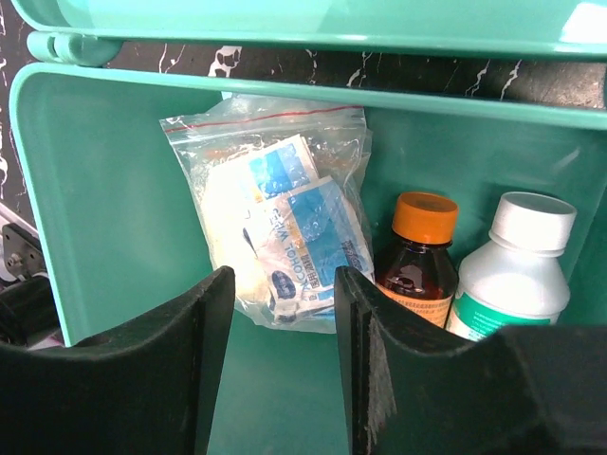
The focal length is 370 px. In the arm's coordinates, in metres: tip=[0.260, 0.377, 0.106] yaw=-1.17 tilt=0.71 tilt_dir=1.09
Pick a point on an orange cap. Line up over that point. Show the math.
Orange cap: at (425, 219)
Going straight down, the gripper lands at: (310, 251)
Offset right in the image ~ 0.045 m
Offset up in the image ~ 0.016 m
Image right, in the arm's axes = (cos(yaw), sin(yaw)) = (cos(-1.17), sin(-1.17)) = (0.390, -0.921)
Image up, in the arm's axes = (-sin(yaw), cos(yaw)) = (0.921, 0.390)
Move = offset right * image right + offset up * image up = 0.045 * (0.390, -0.921) + 0.016 * (0.921, 0.390) = (0.032, -0.035) m
Target = tip + move = (0.260, 0.377) + (0.032, -0.035) = (0.292, 0.342) m
Length of the move = sqrt(0.032**2 + (-0.035)**2) = 0.047 m
Lined up already (within 0.02 m)? 0.047 >= 0.02, so no
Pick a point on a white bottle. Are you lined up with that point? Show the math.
White bottle: at (517, 275)
Going straight down, the gripper lands at: (310, 251)
Offset right in the image ~ 0.084 m
Offset up in the image ~ -0.001 m
Image right, in the arm's axes = (cos(yaw), sin(yaw)) = (cos(-1.17), sin(-1.17)) = (0.390, -0.921)
Image up, in the arm's axes = (-sin(yaw), cos(yaw)) = (0.921, 0.390)
Move = offset right * image right + offset up * image up = 0.084 * (0.390, -0.921) + (-0.001) * (0.921, 0.390) = (0.032, -0.078) m
Target = tip + move = (0.260, 0.377) + (0.032, -0.078) = (0.292, 0.299) m
Length of the move = sqrt(0.032**2 + (-0.078)**2) = 0.084 m
Lined up (within 0.02 m)? 0.084 >= 0.02, so no
